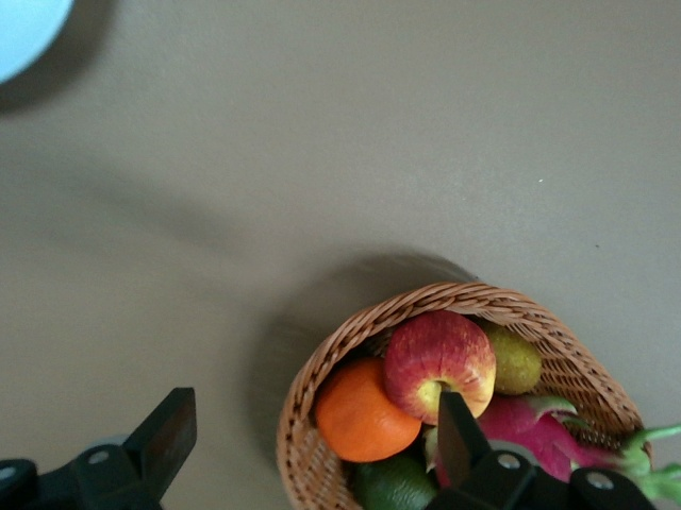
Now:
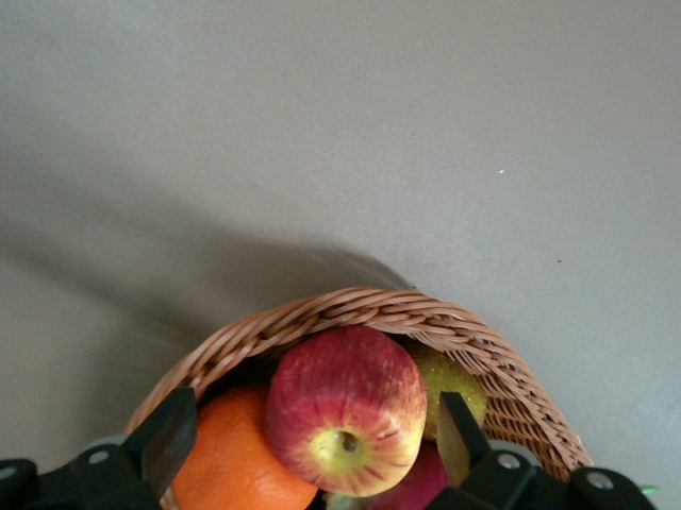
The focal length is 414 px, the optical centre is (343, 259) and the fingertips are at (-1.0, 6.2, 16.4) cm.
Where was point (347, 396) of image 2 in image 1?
[442, 356]
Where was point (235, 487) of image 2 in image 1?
[368, 424]
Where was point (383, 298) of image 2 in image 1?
[458, 289]
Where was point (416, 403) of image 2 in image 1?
[489, 359]
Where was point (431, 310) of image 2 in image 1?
[493, 295]
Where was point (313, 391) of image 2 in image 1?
[419, 355]
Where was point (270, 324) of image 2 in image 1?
[381, 313]
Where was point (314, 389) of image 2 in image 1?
[419, 353]
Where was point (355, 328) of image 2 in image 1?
[440, 312]
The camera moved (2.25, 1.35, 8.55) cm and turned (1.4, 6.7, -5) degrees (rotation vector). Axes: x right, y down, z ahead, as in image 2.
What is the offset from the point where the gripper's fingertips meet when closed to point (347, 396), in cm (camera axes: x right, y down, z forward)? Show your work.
Same point in image 1: (442, 356)
Lens distortion: small
Without the rotation = (442, 356) rotated by (-1.4, -6.7, 5) degrees = (383, 371)
Shift in x = 383 − 347 = 36 px
Pixels from centre = 383 − 343 = 40 px
Depth = (focal length × move right − pixels from centre × move ahead) ÷ shift = (414 × 2.25 − 40 × 8.55) ÷ 36 = (931.5 − 342) ÷ 36 = 589.5 ÷ 36 = 16.4 cm
Right of the camera = (x − centre x) × depth ÷ focal length = (347 − 343) × 16.4 ÷ 414 = 0.2 cm
Down from the camera = (y − centre y) × depth ÷ focal length = (396 − 259) × 16.4 ÷ 414 = 5.4 cm
From the fingertips = (right, down, depth) − fingertips = (0.2, 5.4, 16.4) − (-1.0, 6.2, 16.4) = (1.2, -0.8, 0.0) cm
If I closed now, would that point be between the fingertips? yes
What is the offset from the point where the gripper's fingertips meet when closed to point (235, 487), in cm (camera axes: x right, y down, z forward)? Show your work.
Same point in image 1: (368, 424)
Lens distortion: small
Without the rotation = (368, 424) rotated by (-1.4, -6.7, 5) degrees = (304, 436)
Shift in x = 304 − 235 = 69 px
Pixels from centre = 304 − 343 = -39 px
Depth = (focal length × move right − pixels from centre × move ahead) ÷ shift = (414 × 2.25 − (-39) × 8.55) ÷ 69 = (931.5 − (-333.45)) ÷ 69 = 1264.95 ÷ 69 = 18.3 cm
Right of the camera = (x − centre x) × depth ÷ focal length = (235 − 343) × 18.3 ÷ 414 = -4.8 cm
Down from the camera = (y − centre y) × depth ÷ focal length = (487 − 259) × 18.3 ÷ 414 = 10.1 cm
From the fingertips = (right, down, depth) − fingertips = (-4.8, 10.1, 18.3) − (-1.0, 6.2, 16.4) = (-3.8, 3.9, 1.9) cm
If I closed now, would that point be between the fingertips? no
